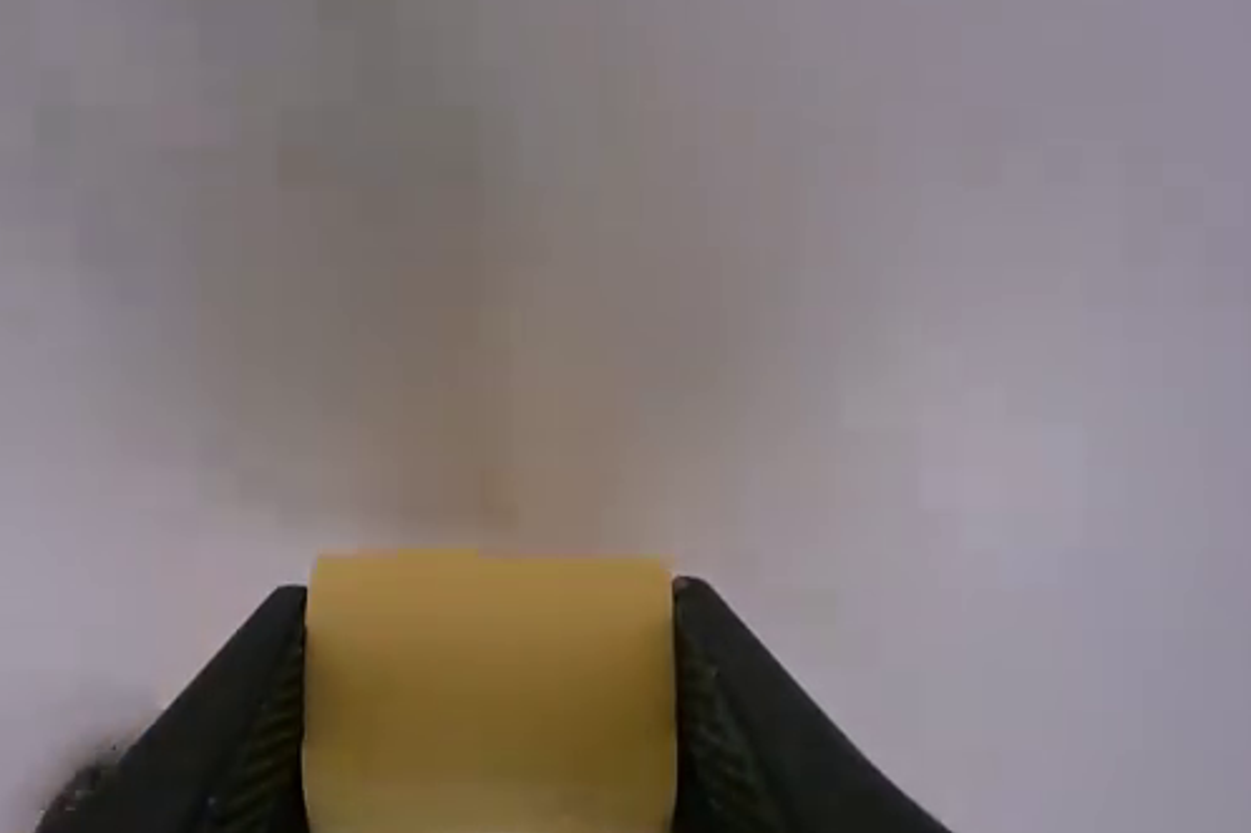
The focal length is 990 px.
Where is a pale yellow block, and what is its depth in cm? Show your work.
Location: (487, 693)
Edge pixels: (308, 710), (673, 710)
Size in pixels = 673 - 308 = 365 px
Actual size ≈ 3.1 cm
Distance from the camera = focal length * actual size / size in pixels = 990 * 3.1 / 365 = 8.4 cm
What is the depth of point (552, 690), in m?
0.082
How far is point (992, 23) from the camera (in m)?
0.096
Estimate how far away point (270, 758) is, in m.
0.073
